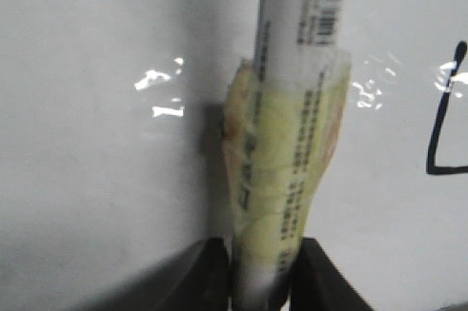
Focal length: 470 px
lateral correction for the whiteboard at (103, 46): left
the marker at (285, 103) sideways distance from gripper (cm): 0.5 right
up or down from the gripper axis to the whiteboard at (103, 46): up
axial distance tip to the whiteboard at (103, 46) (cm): 1.1
